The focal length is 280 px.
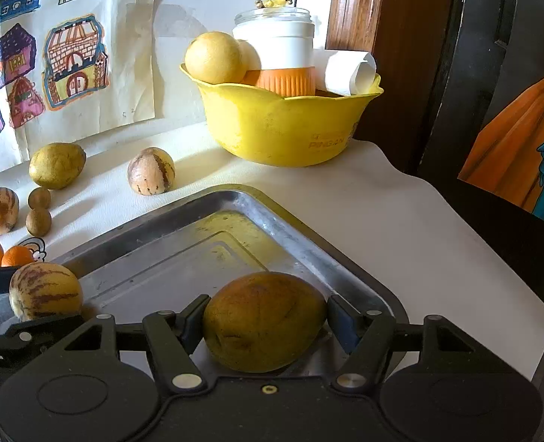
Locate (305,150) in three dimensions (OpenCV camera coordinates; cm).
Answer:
(3.2, -6.8, 26.3)

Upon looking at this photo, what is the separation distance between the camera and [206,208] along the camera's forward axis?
239mm

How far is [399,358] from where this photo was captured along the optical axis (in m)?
0.136

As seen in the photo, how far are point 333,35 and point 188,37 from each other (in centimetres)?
19.2

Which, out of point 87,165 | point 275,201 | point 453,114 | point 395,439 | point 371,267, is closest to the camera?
point 395,439

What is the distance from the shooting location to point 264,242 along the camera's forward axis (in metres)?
0.219

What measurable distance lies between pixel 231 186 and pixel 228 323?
0.164 m

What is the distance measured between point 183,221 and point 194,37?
25.1 centimetres

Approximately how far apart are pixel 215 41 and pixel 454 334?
25.2cm

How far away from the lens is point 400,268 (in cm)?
20.9

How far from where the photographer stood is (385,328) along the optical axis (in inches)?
3.16

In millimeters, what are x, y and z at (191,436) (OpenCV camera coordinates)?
(-15, 38, 38)

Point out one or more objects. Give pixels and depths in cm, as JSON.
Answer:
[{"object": "brownish-yellow fruit", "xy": [265, 321], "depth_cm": 10.5}]

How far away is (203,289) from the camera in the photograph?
0.605 ft

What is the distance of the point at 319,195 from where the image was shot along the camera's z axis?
268mm

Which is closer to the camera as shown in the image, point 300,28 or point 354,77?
point 300,28

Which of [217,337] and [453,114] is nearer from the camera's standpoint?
[217,337]

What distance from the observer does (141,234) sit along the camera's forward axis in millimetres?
208
